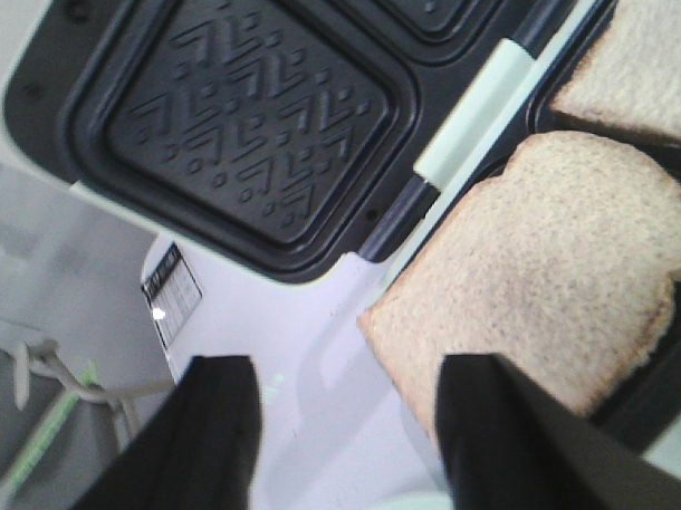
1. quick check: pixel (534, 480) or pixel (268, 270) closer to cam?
pixel (534, 480)
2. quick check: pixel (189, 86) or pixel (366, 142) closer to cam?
pixel (189, 86)
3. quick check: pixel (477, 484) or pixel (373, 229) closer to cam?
pixel (477, 484)
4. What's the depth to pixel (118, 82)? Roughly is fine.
22 cm
